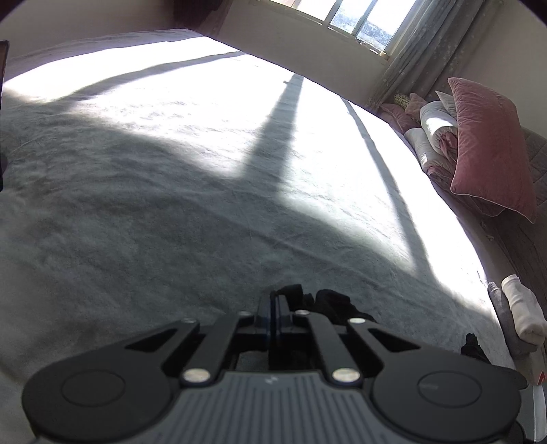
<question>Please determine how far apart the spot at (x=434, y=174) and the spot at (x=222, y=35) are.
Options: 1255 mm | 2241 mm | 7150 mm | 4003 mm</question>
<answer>2241 mm</answer>
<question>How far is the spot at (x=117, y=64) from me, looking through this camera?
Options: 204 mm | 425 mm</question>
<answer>425 mm</answer>
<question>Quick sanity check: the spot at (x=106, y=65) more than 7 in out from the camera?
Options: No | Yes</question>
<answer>Yes</answer>
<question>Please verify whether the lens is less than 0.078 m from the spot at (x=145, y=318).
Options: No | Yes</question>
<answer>No</answer>
